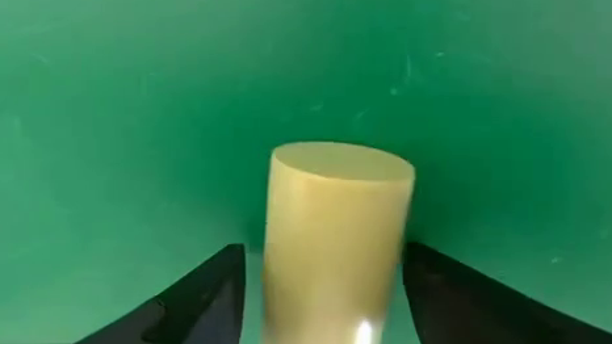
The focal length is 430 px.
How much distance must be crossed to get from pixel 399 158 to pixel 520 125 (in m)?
0.028

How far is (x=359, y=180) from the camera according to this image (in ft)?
0.274

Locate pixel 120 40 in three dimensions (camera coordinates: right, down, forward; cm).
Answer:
(-4.5, -3.2, 10.1)

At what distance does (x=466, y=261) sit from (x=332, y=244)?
4.5 centimetres

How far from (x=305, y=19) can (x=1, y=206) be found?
10.6 cm

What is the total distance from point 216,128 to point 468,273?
0.218 ft

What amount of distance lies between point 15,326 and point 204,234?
0.281 feet

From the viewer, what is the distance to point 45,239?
12.5 cm

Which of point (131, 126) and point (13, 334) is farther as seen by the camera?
point (13, 334)

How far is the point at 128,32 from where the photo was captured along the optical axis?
0.100m

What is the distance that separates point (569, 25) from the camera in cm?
8.9

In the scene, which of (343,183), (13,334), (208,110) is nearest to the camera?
(343,183)

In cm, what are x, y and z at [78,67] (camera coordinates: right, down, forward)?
(-5.8, -2.6, 10.4)

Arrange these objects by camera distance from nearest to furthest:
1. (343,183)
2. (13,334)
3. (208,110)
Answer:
1. (343,183)
2. (208,110)
3. (13,334)

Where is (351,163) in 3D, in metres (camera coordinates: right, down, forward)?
(0.010, -0.002, 0.093)

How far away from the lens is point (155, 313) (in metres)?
0.065

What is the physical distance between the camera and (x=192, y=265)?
0.396 feet

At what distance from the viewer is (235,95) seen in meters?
0.102

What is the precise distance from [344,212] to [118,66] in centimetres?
6.7

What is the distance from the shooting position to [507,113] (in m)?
0.097

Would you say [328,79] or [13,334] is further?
[13,334]

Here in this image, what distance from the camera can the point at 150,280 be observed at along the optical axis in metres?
0.125
